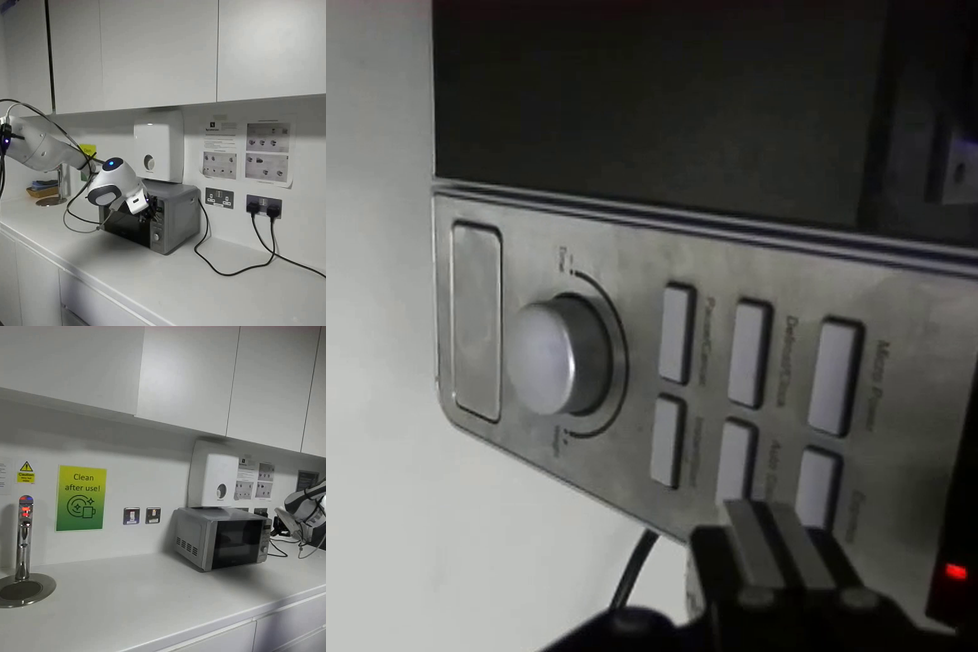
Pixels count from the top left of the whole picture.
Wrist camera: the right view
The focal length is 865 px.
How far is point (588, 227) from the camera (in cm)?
22.0
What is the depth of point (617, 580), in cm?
40.9
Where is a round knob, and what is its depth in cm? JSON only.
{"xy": [557, 358], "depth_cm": 22.2}
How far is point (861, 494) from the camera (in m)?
0.173
